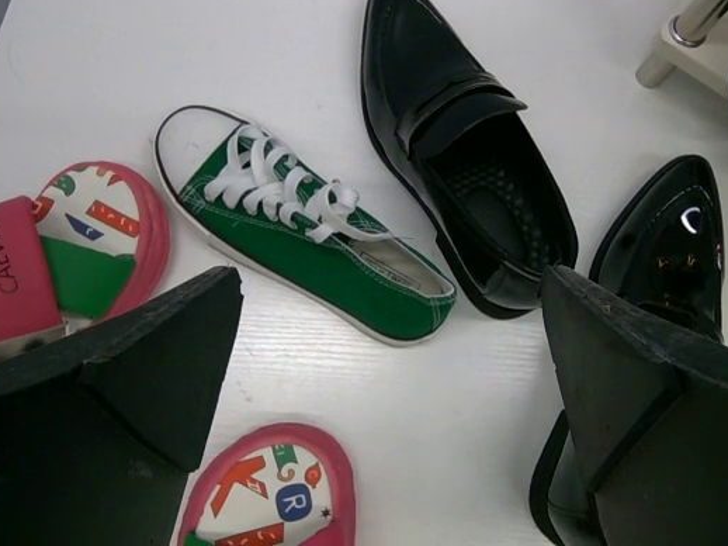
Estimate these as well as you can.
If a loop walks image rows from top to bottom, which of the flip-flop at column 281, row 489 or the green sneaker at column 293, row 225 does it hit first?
the green sneaker
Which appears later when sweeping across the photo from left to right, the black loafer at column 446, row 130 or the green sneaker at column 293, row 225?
the black loafer
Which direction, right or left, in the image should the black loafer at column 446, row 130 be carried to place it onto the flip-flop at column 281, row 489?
left
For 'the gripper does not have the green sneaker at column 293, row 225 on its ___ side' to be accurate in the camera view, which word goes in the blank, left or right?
right
